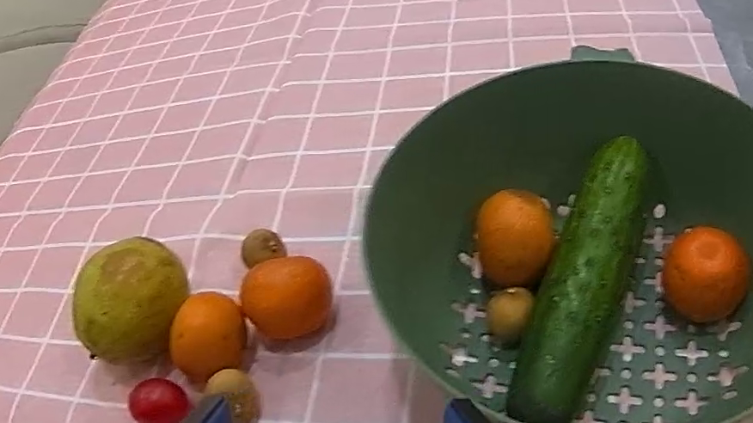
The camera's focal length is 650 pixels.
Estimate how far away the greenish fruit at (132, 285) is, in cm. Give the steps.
Real size ~ 6.7 cm
Endpoints: (101, 358), (152, 240)
Apparent size = sqrt((152 - 101)**2 + (358 - 240)**2) = 129 px
Depth = focal length * real size / apparent size = 650 * 6.7 / 129 = 33.8 cm
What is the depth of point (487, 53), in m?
0.450
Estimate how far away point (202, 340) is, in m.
0.302
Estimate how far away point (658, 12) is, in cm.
43.6
